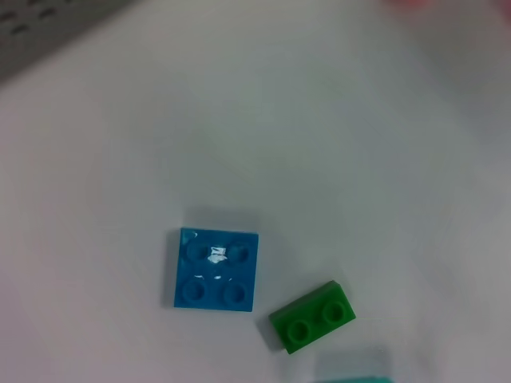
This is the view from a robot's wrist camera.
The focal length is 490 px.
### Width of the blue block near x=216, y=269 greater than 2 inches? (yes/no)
no

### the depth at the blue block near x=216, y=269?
7.6 inches

